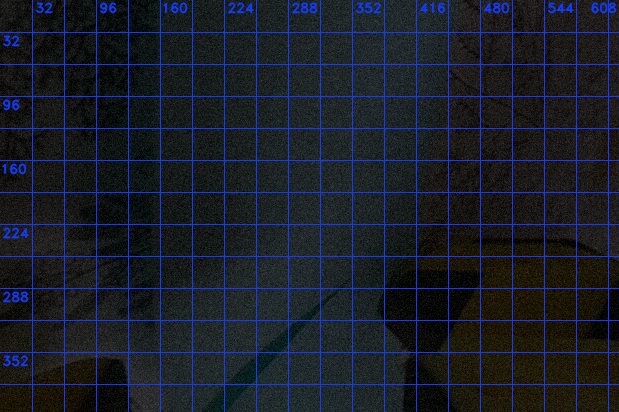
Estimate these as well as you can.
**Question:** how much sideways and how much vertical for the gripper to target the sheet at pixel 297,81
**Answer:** Adjust 0.6 cm right and 3.1 cm up.

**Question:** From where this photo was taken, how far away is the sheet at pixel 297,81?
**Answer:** Approximately 11.8 cm.

